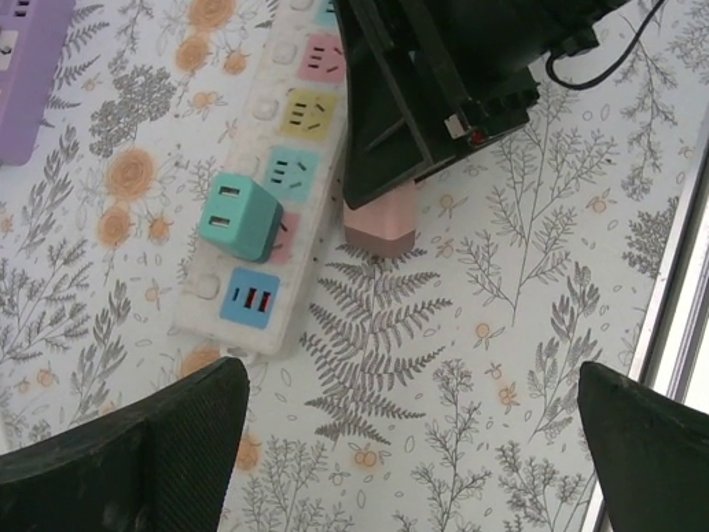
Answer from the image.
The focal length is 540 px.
(1) If I flick the socket located at x=30, y=6 sideways toward whichever left-or-right border of the image is farthest, does it go left or right?
a) left
b) right
Solution: b
(2) If the socket located at x=30, y=6 rolls and bumps the teal plug located at x=241, y=219, does the teal plug located at x=241, y=219 get pushed right or left as the camera sees it?
a) right
b) left
Solution: a
